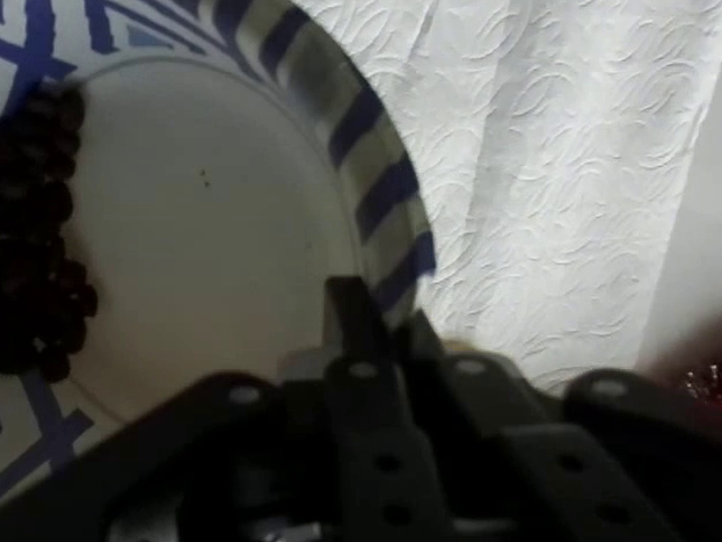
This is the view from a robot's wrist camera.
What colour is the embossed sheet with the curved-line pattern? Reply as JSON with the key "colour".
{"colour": "white"}

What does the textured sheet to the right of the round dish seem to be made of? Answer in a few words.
Paper, like a paper towel

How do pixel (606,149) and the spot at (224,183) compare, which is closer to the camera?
spot at (224,183)

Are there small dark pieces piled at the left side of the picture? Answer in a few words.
Yes, there are.

